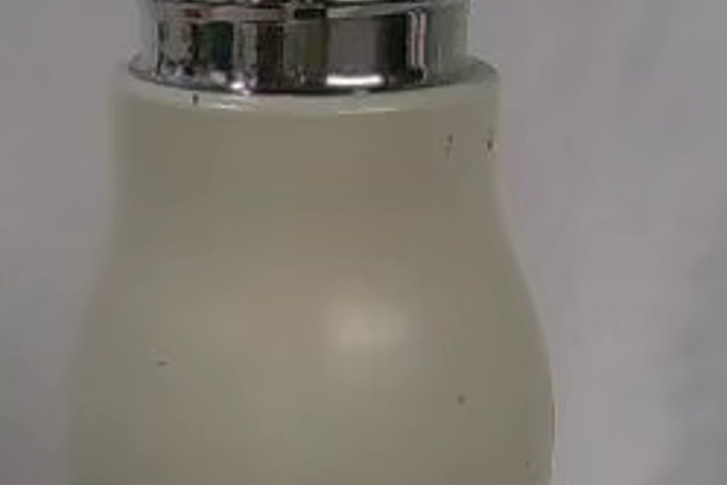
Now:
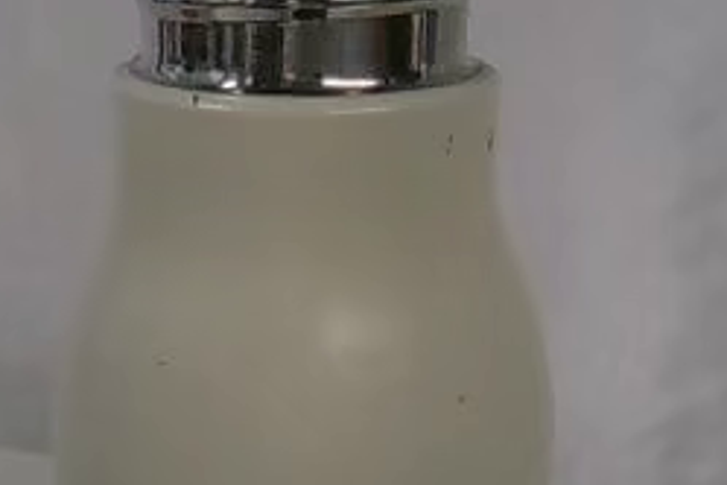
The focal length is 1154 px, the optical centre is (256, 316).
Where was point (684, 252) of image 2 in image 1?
[681, 388]
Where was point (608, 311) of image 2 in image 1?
[599, 434]
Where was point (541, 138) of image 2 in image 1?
[556, 258]
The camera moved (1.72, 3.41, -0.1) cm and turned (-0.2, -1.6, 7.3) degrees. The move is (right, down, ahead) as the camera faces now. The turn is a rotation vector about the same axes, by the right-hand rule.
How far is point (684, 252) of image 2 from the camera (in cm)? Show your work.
Same point in image 1: (681, 388)
Lens distortion: small
Corrected for the turn = (681, 388) rotated by (0.2, 1.6, -7.3) degrees = (723, 327)
Parallax in y = 327 - 252 = 75 px
Pixels from centre = 327 - 316 = 11 px
Depth = (focal length · move down - pixels from centre · move ahead) / parallax = (1154 · 3.41 - 11 · (-0.1)) / 75 = (3935.14 - (-1.1)) / 75 = 3936.24 / 75 = 52.5 cm
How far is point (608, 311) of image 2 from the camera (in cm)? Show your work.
Same point in image 1: (599, 434)
Lens distortion: small
Corrected for the turn = (599, 434) rotated by (0.2, 1.6, -7.3) degrees = (646, 384)
Parallax in y = 384 - 311 = 73 px
Pixels from centre = 384 - 316 = 68 px
Depth = (focal length · move down - pixels from centre · move ahead) / parallax = (1154 · 3.41 - 68 · (-0.1)) / 73 = (3935.14 - (-6.8)) / 73 = 3941.94 / 73 = 54.0 cm
